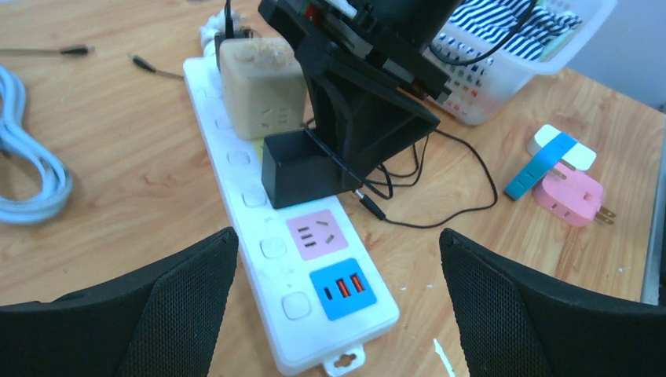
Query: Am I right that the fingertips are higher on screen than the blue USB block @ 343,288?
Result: Yep.
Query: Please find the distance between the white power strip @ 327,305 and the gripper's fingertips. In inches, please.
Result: 2.9
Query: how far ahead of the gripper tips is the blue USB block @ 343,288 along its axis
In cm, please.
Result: 0.9
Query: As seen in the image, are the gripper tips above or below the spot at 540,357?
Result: Above.
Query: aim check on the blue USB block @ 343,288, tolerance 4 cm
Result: Nope.
